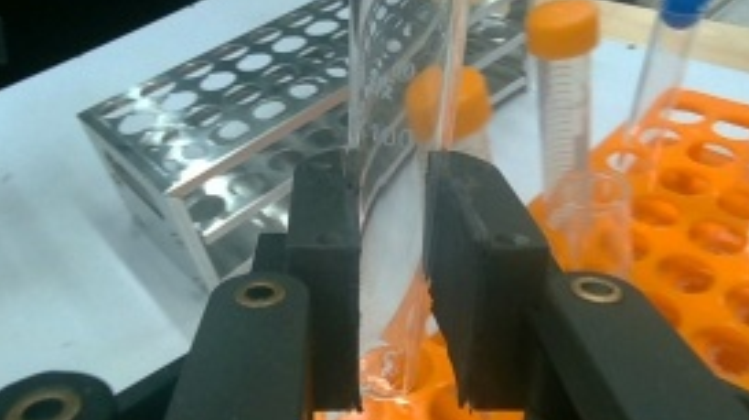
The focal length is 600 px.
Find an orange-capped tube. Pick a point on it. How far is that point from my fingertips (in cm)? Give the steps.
Where the fingertips would meet: pixel (394, 243), depth ≈ 11.2 cm
Orange-capped tube: pixel (563, 20), depth ≈ 17.4 cm
Ahead = object depth − fingertip depth = 17.4 − 11.2 = 6.2 cm
Right of the fingertips ≈ 5.4 cm
Down from the fingertips ≈ -6.1 cm
Distance = √(ahead² + right² + down²) = √(6.2² + 5.4² + (-6.1)²) = 10.2 cm
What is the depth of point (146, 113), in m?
0.29
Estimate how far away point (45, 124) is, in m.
0.46
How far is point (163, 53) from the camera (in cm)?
52.5
